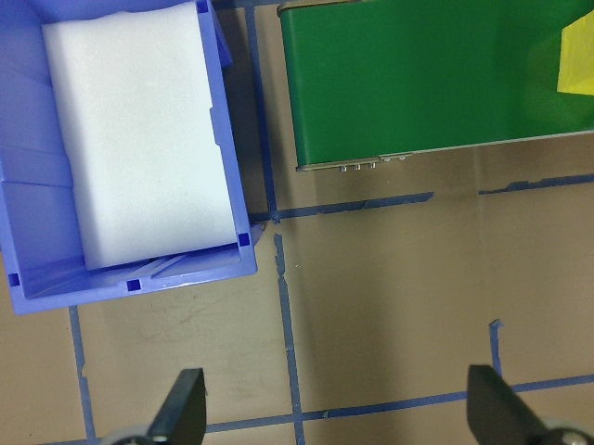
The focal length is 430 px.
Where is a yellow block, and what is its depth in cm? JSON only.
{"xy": [576, 65], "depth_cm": 39.9}
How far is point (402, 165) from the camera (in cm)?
49.8
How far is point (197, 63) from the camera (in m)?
0.448
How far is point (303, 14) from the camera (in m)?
0.412
